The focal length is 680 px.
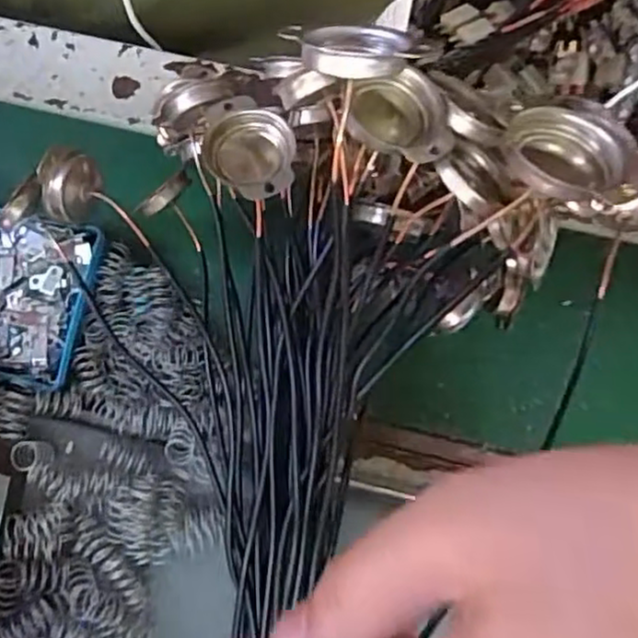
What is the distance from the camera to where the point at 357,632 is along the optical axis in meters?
0.168

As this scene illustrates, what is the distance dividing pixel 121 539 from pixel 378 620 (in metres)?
0.119

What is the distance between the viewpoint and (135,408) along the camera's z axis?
0.871 feet

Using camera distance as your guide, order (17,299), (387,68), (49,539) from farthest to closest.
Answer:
(17,299)
(49,539)
(387,68)

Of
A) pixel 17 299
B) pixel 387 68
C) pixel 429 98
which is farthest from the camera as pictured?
pixel 17 299

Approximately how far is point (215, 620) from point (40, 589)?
0.065 meters

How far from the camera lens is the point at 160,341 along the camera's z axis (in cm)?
27.6

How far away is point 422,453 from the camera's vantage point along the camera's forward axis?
312 mm

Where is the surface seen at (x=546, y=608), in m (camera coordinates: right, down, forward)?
(0.038, 0.050, 0.137)

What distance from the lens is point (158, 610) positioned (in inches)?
10.26

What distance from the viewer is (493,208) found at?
0.629 ft

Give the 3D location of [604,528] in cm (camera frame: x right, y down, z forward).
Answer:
(4.8, 3.6, 13.9)

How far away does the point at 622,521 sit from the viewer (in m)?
0.139

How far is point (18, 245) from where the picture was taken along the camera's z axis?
0.271 metres

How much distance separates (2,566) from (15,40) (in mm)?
227

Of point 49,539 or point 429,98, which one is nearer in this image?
point 429,98

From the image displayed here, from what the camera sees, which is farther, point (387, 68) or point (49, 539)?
point (49, 539)

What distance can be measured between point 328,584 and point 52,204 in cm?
14.7

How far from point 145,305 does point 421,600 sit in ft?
0.535

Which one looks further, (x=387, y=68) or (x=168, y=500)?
(x=168, y=500)

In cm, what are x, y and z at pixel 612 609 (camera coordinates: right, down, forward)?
(4.7, 4.8, 13.3)

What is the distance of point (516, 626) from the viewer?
0.454ft
